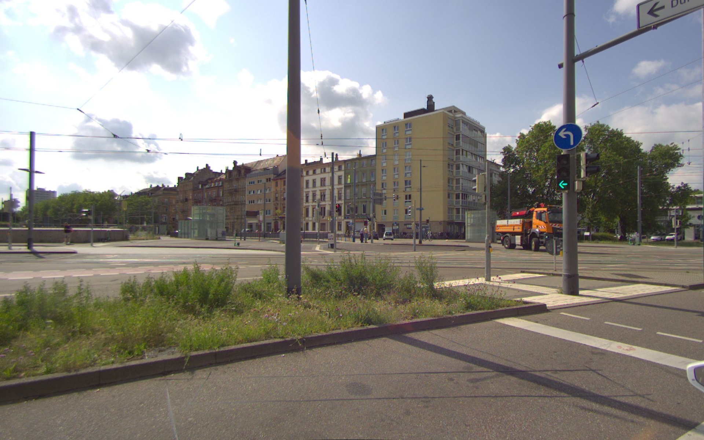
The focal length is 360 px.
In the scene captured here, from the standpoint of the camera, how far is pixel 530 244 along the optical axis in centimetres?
2935

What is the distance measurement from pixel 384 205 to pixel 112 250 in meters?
57.1

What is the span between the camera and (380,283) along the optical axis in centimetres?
737

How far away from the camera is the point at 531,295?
775 cm

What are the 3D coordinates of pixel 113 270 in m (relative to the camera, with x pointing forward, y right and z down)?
(11.55, -7.71, 1.47)

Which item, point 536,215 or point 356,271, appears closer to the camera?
point 356,271

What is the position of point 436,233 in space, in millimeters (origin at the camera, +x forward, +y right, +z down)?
(65528, 14801, 1813)

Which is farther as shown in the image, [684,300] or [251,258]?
[251,258]

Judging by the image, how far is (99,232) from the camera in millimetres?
37988

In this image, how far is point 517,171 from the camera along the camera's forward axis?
2443 inches

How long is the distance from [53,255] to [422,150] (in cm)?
5967

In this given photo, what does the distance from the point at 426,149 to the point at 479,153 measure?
1450 cm

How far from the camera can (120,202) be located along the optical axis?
41.7 metres

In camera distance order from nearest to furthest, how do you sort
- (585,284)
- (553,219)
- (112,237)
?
(585,284) < (553,219) < (112,237)

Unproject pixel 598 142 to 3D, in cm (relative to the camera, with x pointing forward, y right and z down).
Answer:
(6084, 4118, -1293)

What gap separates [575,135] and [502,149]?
65150 millimetres

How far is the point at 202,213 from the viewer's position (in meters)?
46.2

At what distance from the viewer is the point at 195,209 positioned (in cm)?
4711

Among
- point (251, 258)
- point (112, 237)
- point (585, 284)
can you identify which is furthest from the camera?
point (112, 237)

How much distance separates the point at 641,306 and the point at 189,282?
8.35 meters

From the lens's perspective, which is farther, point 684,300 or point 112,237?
point 112,237

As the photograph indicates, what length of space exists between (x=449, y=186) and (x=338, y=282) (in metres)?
63.6

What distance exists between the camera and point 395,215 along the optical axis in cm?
7260
